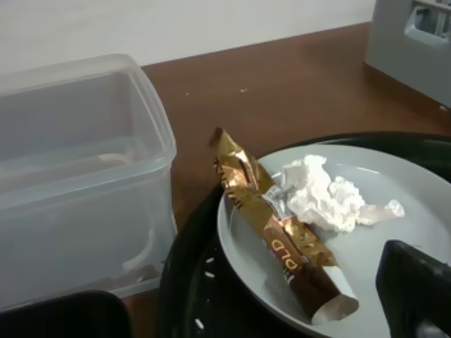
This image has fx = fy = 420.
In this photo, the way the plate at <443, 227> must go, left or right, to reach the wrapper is left.
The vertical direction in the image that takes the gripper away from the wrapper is up.
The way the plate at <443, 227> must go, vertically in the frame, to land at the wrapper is down.
